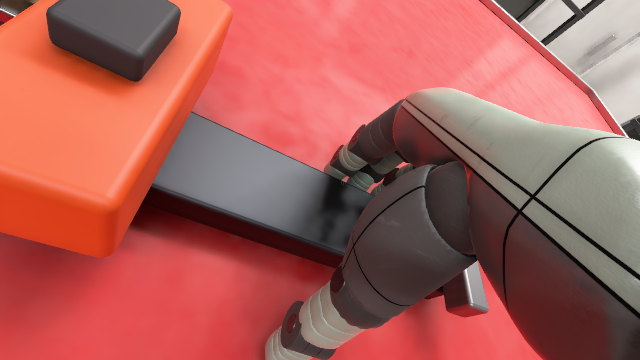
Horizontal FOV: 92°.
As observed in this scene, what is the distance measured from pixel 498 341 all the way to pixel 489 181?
0.258 m

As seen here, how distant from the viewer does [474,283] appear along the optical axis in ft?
0.699

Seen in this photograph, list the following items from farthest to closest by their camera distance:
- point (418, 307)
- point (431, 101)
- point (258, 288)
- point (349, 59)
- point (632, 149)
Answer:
point (349, 59)
point (418, 307)
point (258, 288)
point (431, 101)
point (632, 149)

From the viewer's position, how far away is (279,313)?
0.179 m

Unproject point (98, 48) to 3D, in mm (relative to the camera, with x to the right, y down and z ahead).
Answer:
(-76, -45, 105)

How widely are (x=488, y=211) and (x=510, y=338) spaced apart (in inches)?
10.79

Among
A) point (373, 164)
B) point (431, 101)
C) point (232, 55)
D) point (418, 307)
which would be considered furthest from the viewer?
point (232, 55)

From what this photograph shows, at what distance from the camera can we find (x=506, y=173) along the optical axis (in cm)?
7.3

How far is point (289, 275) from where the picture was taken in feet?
0.635

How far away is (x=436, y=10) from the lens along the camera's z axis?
71.6 centimetres

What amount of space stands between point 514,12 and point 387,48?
2486 millimetres

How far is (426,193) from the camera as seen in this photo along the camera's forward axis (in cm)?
9.2

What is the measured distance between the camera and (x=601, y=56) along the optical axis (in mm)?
2743

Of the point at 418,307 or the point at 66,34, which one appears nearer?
the point at 66,34

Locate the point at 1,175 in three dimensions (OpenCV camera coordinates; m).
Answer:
(-0.087, -0.001, 0.084)

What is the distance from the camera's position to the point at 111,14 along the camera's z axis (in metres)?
0.109

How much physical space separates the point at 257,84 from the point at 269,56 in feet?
0.152

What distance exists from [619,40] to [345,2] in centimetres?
344.2

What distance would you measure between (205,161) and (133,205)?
0.059 m

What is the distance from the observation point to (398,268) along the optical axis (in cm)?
9.6

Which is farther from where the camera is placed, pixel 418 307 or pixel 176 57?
pixel 418 307

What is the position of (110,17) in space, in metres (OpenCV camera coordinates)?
(-0.073, -0.057, 0.108)

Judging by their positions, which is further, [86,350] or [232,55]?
[232,55]
